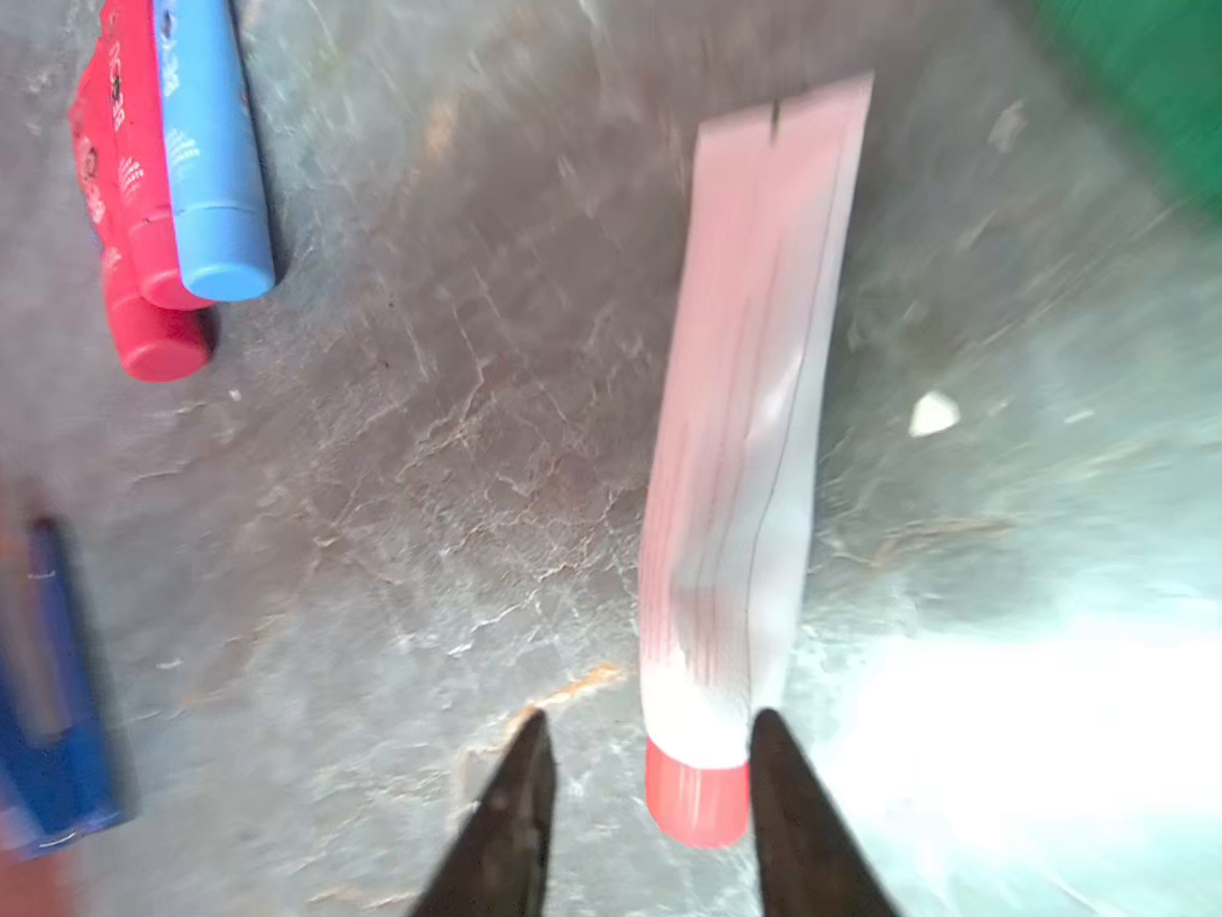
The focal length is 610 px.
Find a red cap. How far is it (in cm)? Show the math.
Location: (701, 801)
Opposite edges: (682, 841), (701, 769)
Size in the image = sqrt((701 - 682)^2 + (841 - 769)^2) = 74 px
Physical size: about 1.7 cm
Depth = focal length * physical size / size in the image = 610 * 1.7 / 74 = 14.0 cm
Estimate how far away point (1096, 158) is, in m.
0.124
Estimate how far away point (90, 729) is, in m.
0.313
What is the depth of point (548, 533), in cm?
18.9
